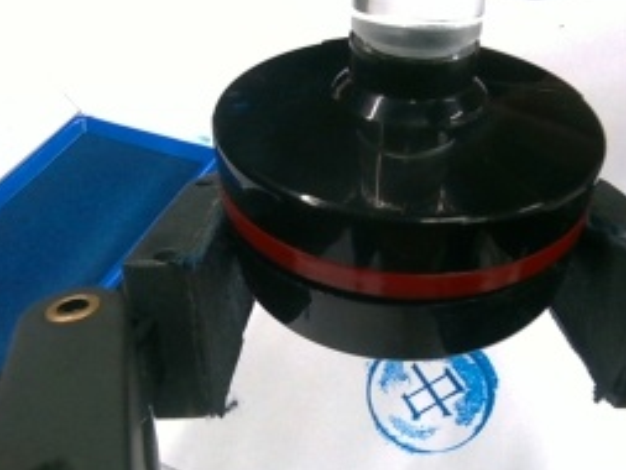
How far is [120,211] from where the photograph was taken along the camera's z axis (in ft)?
0.727

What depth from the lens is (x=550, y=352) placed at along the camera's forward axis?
0.170m

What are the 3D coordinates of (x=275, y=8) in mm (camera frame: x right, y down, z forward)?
(-22, -143, 344)

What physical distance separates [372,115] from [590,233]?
34 mm

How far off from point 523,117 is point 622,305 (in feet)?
0.091

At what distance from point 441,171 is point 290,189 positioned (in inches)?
0.69

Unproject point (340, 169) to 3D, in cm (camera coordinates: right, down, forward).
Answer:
(0.3, -0.8, 6.3)

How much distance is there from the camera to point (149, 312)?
68mm

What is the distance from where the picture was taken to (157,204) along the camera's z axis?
0.221 m

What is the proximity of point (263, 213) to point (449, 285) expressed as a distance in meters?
0.023

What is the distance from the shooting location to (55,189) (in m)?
0.235

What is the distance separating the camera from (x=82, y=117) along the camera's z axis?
26.1 centimetres

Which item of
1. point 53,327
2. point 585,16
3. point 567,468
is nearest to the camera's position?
point 53,327

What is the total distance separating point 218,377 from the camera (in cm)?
7.4

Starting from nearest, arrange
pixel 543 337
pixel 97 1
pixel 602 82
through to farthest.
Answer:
1. pixel 543 337
2. pixel 602 82
3. pixel 97 1

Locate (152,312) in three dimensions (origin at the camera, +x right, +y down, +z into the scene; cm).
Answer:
(-1.9, 1.0, 6.8)

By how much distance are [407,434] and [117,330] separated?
0.121m

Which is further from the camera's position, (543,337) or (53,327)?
(543,337)

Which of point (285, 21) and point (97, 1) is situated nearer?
point (285, 21)

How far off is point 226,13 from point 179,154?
0.498 ft

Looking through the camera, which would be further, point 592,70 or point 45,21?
point 45,21

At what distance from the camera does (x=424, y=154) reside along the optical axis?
64mm

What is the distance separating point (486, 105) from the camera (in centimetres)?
7.2
